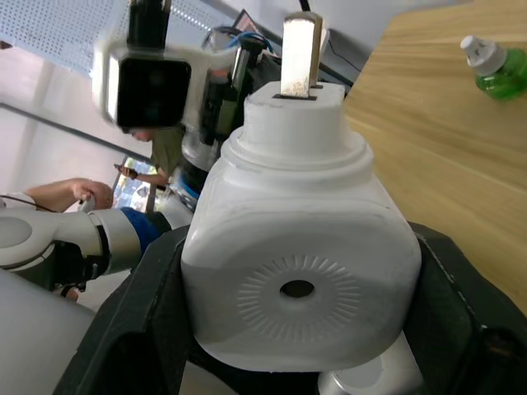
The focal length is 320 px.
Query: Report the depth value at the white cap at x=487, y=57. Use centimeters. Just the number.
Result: 30.8
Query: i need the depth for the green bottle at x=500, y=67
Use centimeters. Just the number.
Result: 31.4
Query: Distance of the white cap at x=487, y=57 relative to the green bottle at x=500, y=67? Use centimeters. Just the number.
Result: 1.9
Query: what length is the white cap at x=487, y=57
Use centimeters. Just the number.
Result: 4.6
